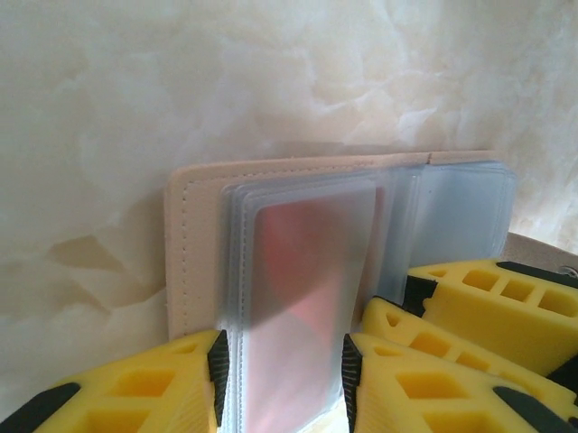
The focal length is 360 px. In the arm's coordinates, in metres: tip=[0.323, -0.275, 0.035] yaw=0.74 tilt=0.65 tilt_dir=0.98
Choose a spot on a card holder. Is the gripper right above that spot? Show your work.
Card holder: pixel (194, 244)
Going straight down, the gripper lands at: (262, 328)
Offset right in the picture ≈ -0.018 m
Offset up in the picture ≈ 0.030 m
Picture right, in the arm's axes = (cos(yaw), sin(yaw)) = (cos(0.74), sin(0.74)) = (0.738, 0.674)
Picture up, in the arm's axes = (-sin(yaw), cos(yaw)) = (-0.674, 0.738)
Move = offset right * picture right + offset up * picture up = -0.018 * (0.738, 0.674) + 0.030 * (-0.674, 0.738) = (-0.034, 0.010) m
New position = tip + move = (0.323, -0.275) + (-0.034, 0.010) = (0.289, -0.265) m
Distance to move = sqrt((-0.034)^2 + 0.010^2) = 0.035 m
Lined up (within 0.02 m)? 0.035 >= 0.02, so no
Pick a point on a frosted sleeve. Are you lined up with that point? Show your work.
Frosted sleeve: pixel (247, 298)
Going straight down, the gripper lands at: (262, 328)
Offset right in the picture ≈ -0.005 m
Offset up in the picture ≈ 0.011 m
Picture right, in the arm's axes = (cos(yaw), sin(yaw)) = (cos(0.74), sin(0.74)) = (0.738, 0.674)
Picture up, in the arm's axes = (-sin(yaw), cos(yaw)) = (-0.674, 0.738)
Move = offset right * picture right + offset up * picture up = -0.005 * (0.738, 0.674) + 0.011 * (-0.674, 0.738) = (-0.011, 0.005) m
New position = tip + move = (0.323, -0.275) + (-0.011, 0.005) = (0.312, -0.270) m
Distance to move = sqrt((-0.011)^2 + 0.005^2) = 0.012 m
Lined up (within 0.02 m)? 0.012 < 0.02, so yes
